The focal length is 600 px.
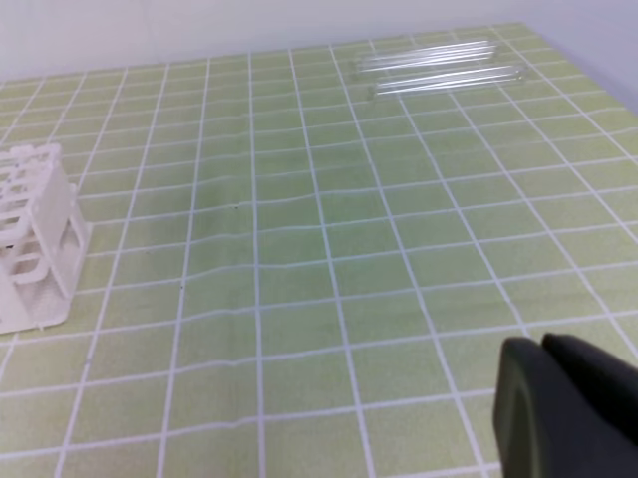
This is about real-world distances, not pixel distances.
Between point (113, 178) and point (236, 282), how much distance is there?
0.186 metres

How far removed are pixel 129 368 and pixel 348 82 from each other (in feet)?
1.351

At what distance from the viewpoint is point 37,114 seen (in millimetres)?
625

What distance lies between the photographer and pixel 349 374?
1.023 ft

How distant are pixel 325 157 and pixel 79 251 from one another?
209 mm

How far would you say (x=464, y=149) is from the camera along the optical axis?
495mm

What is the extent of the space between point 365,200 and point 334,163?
0.207ft

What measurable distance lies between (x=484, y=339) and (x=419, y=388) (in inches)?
2.00

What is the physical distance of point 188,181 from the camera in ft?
1.596

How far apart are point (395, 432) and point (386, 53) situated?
0.514 meters

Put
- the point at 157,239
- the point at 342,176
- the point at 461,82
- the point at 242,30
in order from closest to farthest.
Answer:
the point at 157,239
the point at 342,176
the point at 461,82
the point at 242,30

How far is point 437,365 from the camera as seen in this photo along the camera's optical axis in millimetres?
312

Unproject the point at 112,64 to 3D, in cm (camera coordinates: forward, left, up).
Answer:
(72.5, 23.3, 22.8)

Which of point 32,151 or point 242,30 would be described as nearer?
point 32,151

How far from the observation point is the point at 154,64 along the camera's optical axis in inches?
28.27

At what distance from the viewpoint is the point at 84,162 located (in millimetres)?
527

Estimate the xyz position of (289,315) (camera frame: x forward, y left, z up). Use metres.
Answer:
(0.351, 0.011, -0.034)

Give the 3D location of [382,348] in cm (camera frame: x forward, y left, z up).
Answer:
(32.5, -4.0, -4.9)

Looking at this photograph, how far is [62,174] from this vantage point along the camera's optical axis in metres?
0.382

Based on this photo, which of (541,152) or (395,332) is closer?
(395,332)

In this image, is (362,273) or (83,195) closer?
(362,273)

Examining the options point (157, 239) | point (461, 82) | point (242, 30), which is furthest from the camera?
point (242, 30)

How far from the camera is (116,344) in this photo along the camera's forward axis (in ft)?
1.124
